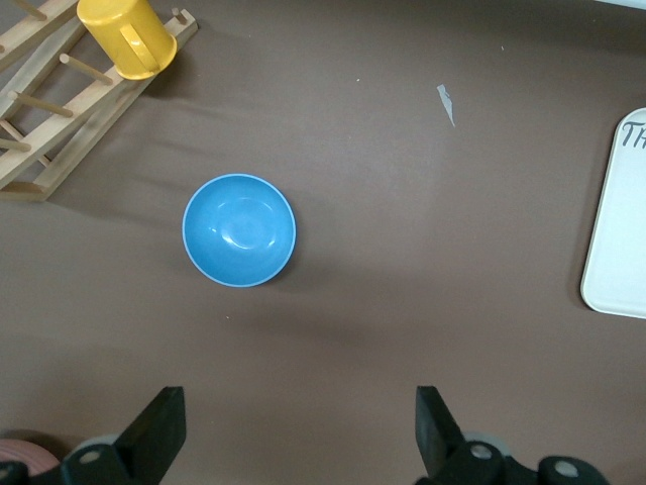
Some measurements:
Query: Can you see if the blue bowl located at (238, 229) is left of the fingertips? Reply YES or NO.
Result: YES
Query: What's the along-axis gap between the gripper tips and the blue bowl located at (238, 229)? Measure in centimetres. Roughly is fine.
Result: Approx. 34 centimeters
Query: Wrist camera view: which way, up or down, to aim the gripper at the blue bowl located at (238, 229)?
Result: Up
